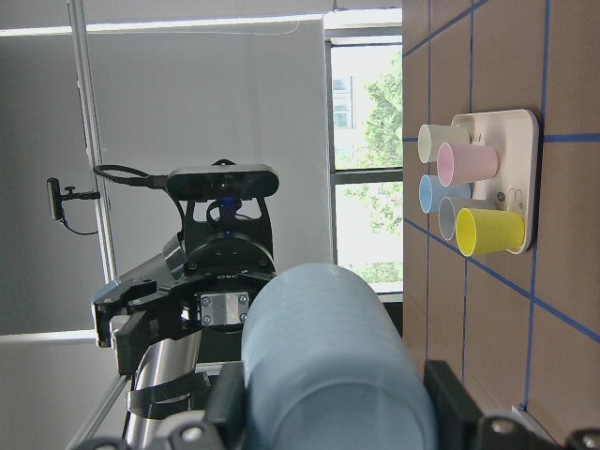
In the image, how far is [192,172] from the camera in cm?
32.5

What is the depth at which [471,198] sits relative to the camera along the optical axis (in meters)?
0.821

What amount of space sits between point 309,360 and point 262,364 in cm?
1.9

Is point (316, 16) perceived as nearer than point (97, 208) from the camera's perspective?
No

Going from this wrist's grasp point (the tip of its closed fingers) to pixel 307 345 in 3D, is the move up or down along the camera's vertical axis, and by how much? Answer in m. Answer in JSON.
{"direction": "up", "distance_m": 0.024}

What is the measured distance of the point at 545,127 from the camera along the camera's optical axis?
1.966ft

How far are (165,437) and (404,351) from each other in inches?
2.89

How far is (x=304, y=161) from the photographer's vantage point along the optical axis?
2.398m

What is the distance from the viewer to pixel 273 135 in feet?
7.714

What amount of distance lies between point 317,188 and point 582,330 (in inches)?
76.38

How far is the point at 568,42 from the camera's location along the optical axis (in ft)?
1.768

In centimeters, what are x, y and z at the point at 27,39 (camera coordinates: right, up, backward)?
(-137.8, 90.5, -213.3)

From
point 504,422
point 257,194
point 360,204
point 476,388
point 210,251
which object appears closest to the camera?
point 504,422

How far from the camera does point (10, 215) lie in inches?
92.11

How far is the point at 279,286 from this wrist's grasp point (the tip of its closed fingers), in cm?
4.3

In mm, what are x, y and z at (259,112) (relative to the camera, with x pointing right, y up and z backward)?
(-248, 589, -2316)

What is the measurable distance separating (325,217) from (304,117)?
0.567 meters

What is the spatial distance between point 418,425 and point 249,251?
215 mm

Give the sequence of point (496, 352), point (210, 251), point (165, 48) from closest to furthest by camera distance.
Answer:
point (210, 251)
point (496, 352)
point (165, 48)

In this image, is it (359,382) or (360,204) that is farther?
(360,204)

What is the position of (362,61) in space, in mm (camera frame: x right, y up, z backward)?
(322, 913, -2459)

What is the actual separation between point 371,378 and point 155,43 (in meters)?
2.419

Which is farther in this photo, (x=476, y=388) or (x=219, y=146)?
(x=219, y=146)

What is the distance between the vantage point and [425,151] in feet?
2.790

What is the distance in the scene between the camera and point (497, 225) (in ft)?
2.146

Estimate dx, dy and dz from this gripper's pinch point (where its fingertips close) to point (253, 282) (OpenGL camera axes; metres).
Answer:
(-0.044, 0.021, -0.119)

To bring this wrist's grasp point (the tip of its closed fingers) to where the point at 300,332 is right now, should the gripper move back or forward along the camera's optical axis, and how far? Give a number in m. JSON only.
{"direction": "back", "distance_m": 0.024}
